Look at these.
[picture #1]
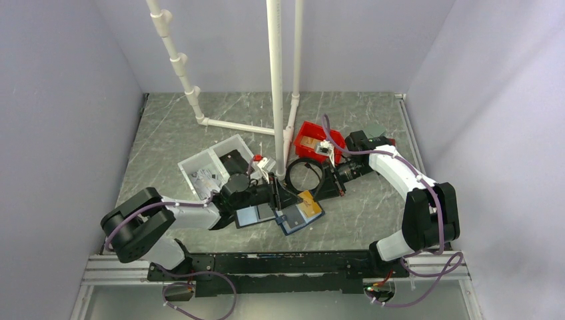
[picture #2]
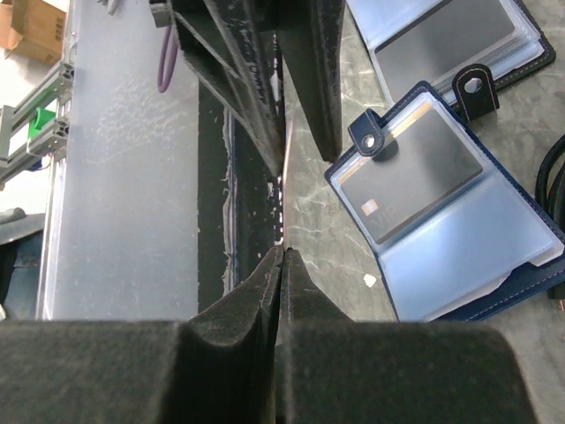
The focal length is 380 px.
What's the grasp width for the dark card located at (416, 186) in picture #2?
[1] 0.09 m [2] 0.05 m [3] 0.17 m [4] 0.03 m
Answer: [2] 0.05 m
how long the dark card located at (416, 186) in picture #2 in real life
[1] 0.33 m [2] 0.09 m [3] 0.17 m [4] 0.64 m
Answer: [2] 0.09 m
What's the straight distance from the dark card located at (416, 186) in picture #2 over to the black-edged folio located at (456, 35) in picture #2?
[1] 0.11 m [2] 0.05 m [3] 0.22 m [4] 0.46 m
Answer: [1] 0.11 m
